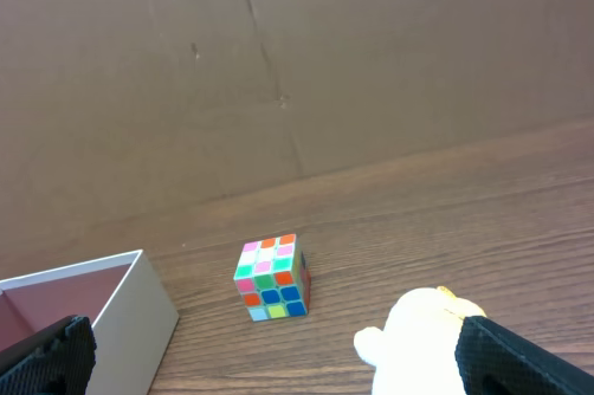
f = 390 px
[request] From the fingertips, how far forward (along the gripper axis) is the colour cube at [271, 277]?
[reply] 21.0 centimetres.
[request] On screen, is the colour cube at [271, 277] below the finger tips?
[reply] No.
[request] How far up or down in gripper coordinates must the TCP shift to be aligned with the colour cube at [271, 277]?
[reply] 13.6 centimetres down.
